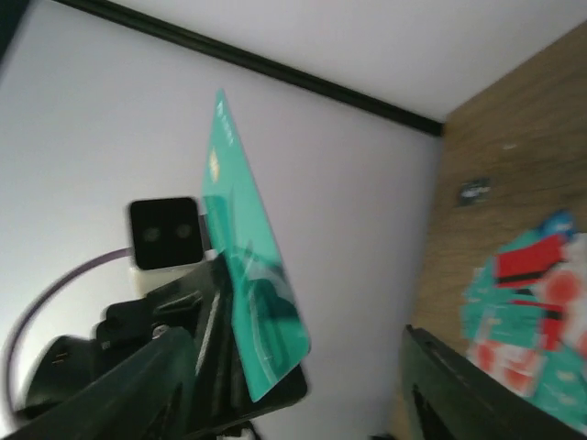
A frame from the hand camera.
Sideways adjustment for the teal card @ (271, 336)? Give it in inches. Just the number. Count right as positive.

-0.3

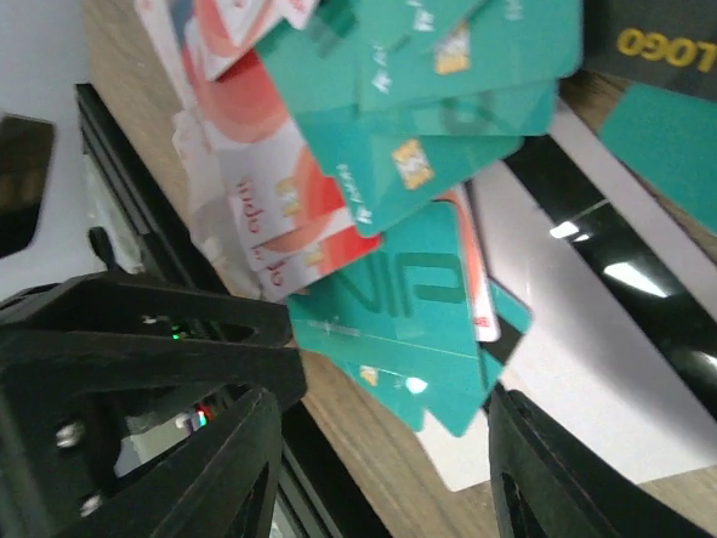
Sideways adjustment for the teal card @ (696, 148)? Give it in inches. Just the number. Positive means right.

+2.0

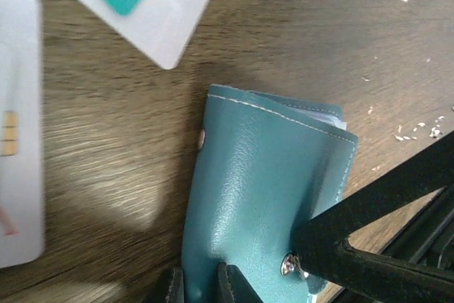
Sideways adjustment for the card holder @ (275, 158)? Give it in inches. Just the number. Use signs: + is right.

+0.9

